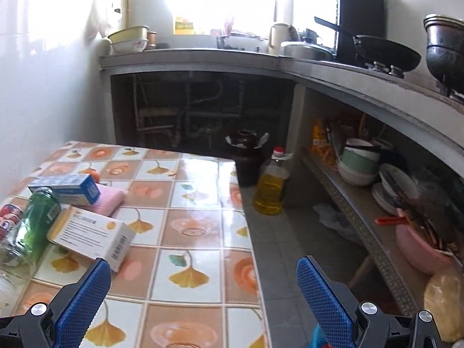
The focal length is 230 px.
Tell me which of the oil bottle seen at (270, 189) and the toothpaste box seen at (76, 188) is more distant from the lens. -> The oil bottle is the more distant one.
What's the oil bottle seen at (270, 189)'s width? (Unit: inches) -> About 5.5in, judging by the image.
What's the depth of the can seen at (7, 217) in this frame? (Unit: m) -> Roughly 0.285m.
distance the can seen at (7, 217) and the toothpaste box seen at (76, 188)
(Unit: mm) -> About 145mm.
